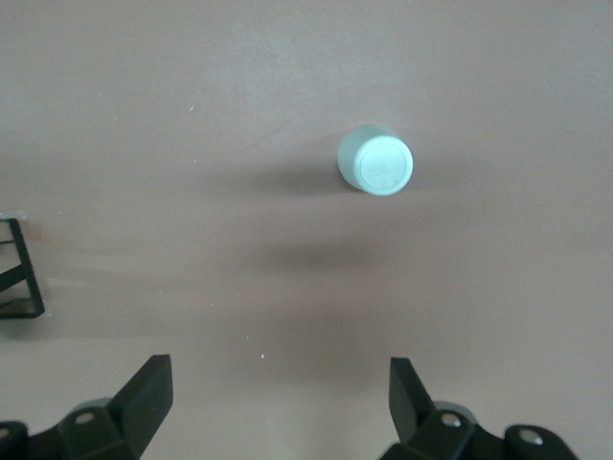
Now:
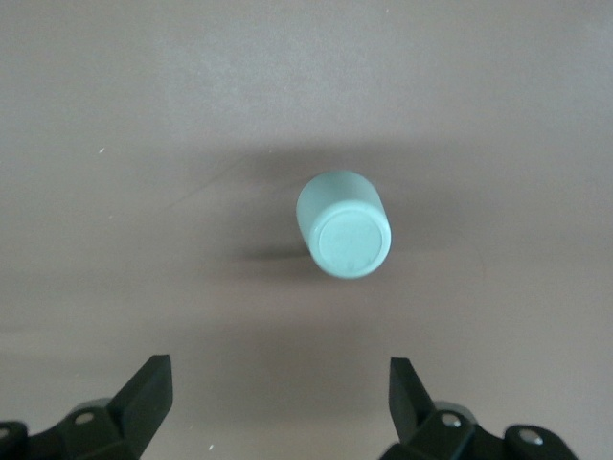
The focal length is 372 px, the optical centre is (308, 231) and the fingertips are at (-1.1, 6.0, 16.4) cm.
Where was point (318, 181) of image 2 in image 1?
[356, 130]
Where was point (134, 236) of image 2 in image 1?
[212, 175]
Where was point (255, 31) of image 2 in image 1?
[310, 17]
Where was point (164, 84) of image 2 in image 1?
[241, 57]
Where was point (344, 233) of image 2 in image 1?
[379, 159]
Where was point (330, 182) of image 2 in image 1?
[367, 129]
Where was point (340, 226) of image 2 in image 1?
[376, 154]
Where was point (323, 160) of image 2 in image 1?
[360, 116]
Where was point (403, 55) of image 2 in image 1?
[422, 34]
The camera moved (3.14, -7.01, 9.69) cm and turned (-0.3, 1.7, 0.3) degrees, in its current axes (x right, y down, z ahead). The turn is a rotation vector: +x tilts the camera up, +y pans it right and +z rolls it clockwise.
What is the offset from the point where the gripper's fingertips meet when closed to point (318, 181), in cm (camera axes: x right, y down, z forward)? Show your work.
Match in image 1: (356, 130)
Lens distortion: small
Without the rotation = (356, 130) rotated by (0.3, -1.7, -0.3) degrees = (344, 128)
Disparity in y = 128 - 181 = -53 px
Pixels from centre = 128 - 231 = -103 px
Depth = (focal length * move down - pixels from centre * move ahead) / disparity = (372 * (-7.01) - (-103) * 9.69) / (-53) = (-2607.72 - (-998.07)) / (-53) = -1609.65 / (-53) = 30.4 cm
Right of the camera = (x - centre x) * depth / focal length = (318 - 308) * 30.4 / 372 = 0.8 cm
Down from the camera = (y - centre y) * depth / focal length = (181 - 231) * 30.4 / 372 = -4.1 cm
Offset = (right, down, depth) - fingertips = (0.8, -4.1, 30.4) - (-1.1, 6.0, 16.4) = (1.9, -10.1, 14.0) cm
Is that point where the fingertips would close? no
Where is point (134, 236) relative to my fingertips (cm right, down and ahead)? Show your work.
Match in image 1: (212, 175)
Lens distortion: small
Without the rotation = (212, 175) rotated by (0.3, -1.7, -0.3) degrees = (200, 173)
Disparity in x = 200 - 134 = 66 px
Pixels from centre = 200 - 308 = -108 px
Depth = (focal length * move right - pixels from centre * move ahead) / disparity = (372 * 3.14 - (-108) * 9.69) / 66 = (1168.08 - (-1046.52)) / 66 = 2214.6 / 66 = 33.6 cm
Right of the camera ~ -15.9 cm
Down from the camera ~ 0.4 cm
Offset = (right, down, depth) - fingertips = (-15.9, 0.4, 33.6) - (-1.1, 6.0, 16.4) = (-14.8, -5.6, 17.2) cm
Is that point where the fingertips would close? no
